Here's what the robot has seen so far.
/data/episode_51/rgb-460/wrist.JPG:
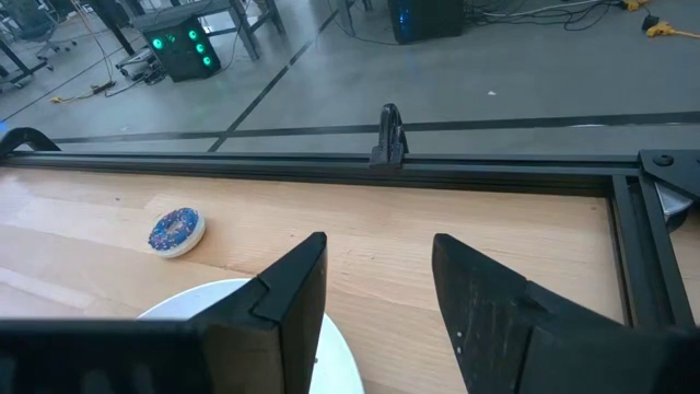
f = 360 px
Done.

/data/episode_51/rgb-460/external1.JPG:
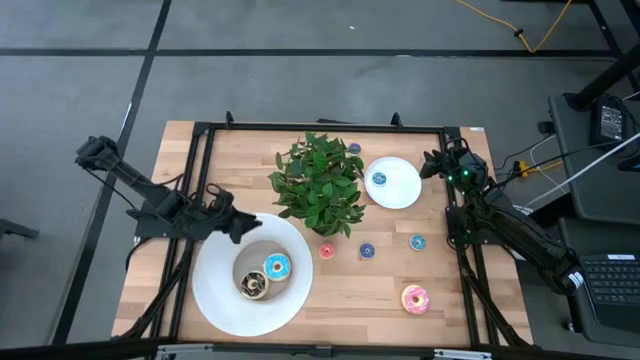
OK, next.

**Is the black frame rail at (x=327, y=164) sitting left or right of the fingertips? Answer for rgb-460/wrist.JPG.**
The black frame rail at (x=327, y=164)? left.

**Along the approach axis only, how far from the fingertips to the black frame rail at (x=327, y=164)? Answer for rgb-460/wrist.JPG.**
8.3 inches from the fingertips.

